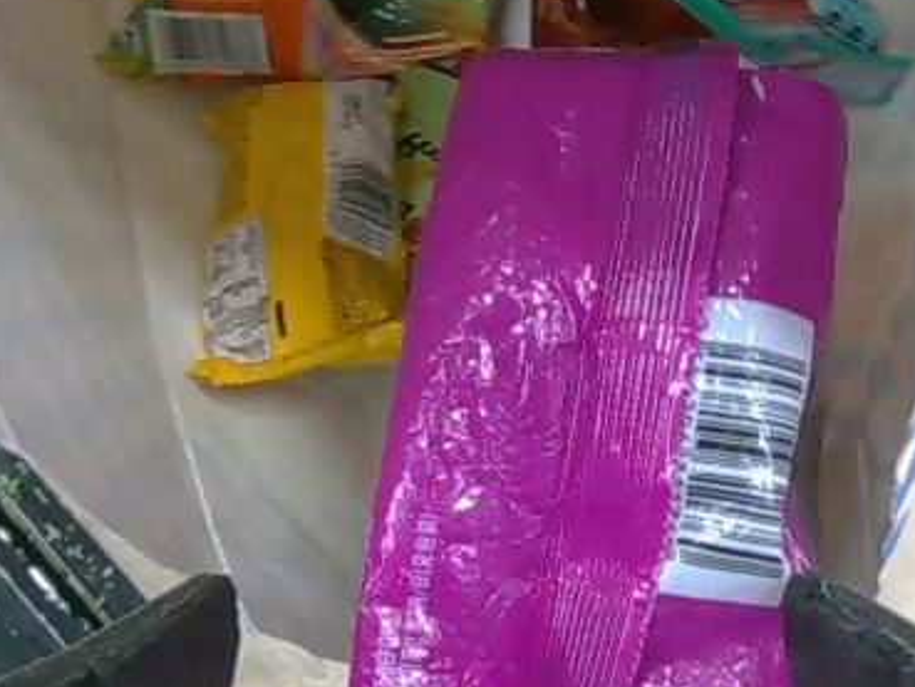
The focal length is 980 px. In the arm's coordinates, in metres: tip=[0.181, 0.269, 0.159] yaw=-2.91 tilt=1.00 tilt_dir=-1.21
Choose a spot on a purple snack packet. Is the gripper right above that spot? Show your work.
Purple snack packet: at (574, 504)
Going straight down, the gripper lands at: (518, 595)
Error right in the picture: about 0.010 m
Error up in the picture: about 0.014 m
Picture right, in the arm's axes = (cos(yaw), sin(yaw)) = (cos(-2.91), sin(-2.91)) = (-0.973, -0.230)
Picture up, in the arm's axes = (-sin(yaw), cos(yaw)) = (0.230, -0.973)
Move = error right * picture right + error up * picture up = 0.010 * (-0.973, -0.230) + 0.014 * (0.230, -0.973) = (-0.007, -0.016) m
Goal = tip + move = (0.181, 0.269) + (-0.007, -0.016) = (0.174, 0.253) m
Distance to move = sqrt((-0.007)^2 + (-0.016)^2) = 0.017 m
Lined up (within 0.02 m)? 0.017 < 0.02, so yes
